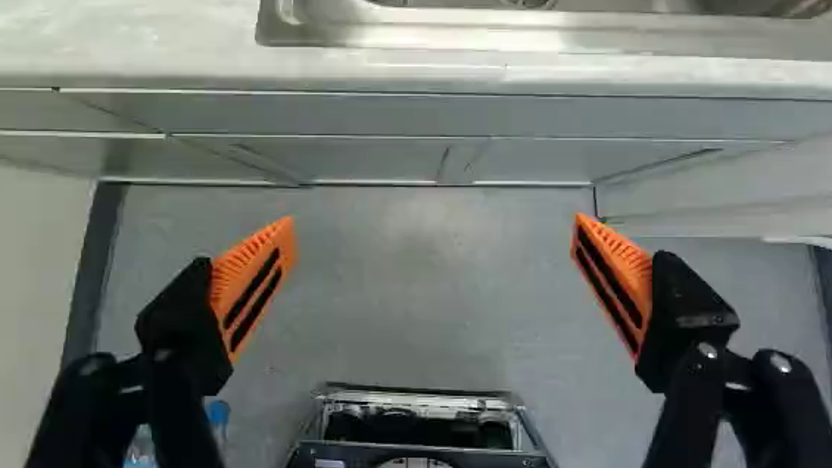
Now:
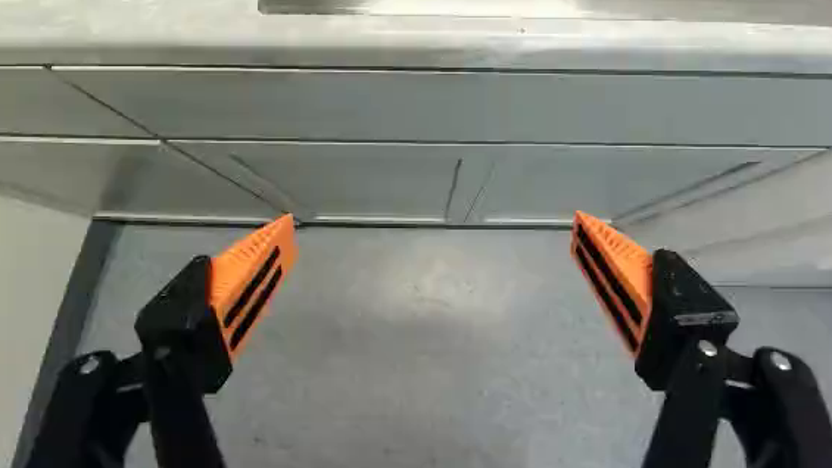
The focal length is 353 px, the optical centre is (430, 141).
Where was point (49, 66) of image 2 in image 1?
[57, 88]
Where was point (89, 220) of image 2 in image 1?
[94, 183]
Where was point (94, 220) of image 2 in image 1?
[100, 182]
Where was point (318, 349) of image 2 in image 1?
[323, 295]
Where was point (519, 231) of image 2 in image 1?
[505, 190]
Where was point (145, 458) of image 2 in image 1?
hidden
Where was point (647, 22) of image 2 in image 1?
[622, 57]
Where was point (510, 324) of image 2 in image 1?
[494, 271]
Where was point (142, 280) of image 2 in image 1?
[153, 237]
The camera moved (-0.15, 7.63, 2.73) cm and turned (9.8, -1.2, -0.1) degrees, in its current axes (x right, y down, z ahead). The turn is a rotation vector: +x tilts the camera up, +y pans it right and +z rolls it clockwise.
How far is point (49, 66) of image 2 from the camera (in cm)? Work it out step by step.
In image 1: (57, 88)
Lens distortion: too large to triangulate
Depth by eye: about 31.7 cm
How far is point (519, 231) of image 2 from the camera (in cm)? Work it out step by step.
In image 1: (505, 190)
Lens distortion: small
With the camera's turn undone = (505, 190) rotated by (-9.8, 1.2, 0.1) degrees = (516, 254)
Shift in y = 254 - 231 = 23 px
Pixels from centre = 254 - 141 = 113 px
Depth = (focal length * move down - pixels from centre * move ahead) / shift = (353 * 7.63 - 113 * 2.73) / 23 = (2693.39 - 308.49) / 23 = 2384.9 / 23 = 103.7 cm
